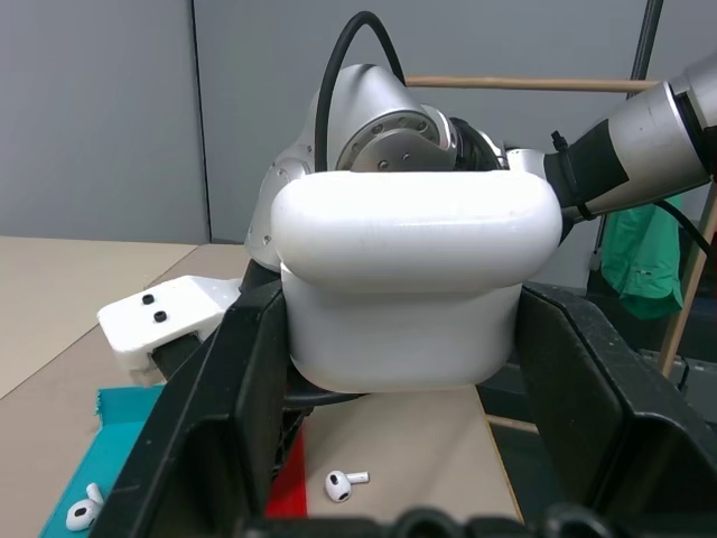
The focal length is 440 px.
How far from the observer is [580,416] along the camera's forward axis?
68 millimetres

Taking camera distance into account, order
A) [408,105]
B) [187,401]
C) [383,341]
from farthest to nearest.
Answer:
[408,105] → [383,341] → [187,401]

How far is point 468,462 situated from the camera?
256 millimetres

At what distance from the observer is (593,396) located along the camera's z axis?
6.5 centimetres

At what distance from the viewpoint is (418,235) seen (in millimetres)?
75

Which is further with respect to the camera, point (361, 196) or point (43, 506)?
point (43, 506)

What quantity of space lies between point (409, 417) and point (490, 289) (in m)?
0.225

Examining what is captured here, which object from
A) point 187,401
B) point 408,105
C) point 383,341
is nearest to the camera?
point 187,401

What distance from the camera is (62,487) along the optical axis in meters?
0.235

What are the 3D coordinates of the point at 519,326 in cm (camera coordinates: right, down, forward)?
(3.5, 1.2, 9.5)

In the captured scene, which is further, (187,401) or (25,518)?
(25,518)

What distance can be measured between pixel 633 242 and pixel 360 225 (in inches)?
38.99

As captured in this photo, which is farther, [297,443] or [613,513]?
[297,443]

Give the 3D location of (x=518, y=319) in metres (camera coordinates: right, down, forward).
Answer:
(0.035, 0.011, 0.095)

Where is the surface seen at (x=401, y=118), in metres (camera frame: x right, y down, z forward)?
(0.020, -0.072, 0.206)

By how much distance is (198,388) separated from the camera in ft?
0.209

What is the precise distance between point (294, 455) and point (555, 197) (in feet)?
0.749

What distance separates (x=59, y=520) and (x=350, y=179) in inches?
9.65

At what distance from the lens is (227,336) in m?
0.075

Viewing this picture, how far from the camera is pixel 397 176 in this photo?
0.082m

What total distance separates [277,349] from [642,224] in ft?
3.234

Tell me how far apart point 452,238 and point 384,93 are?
15.6 cm

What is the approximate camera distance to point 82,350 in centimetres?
36.9
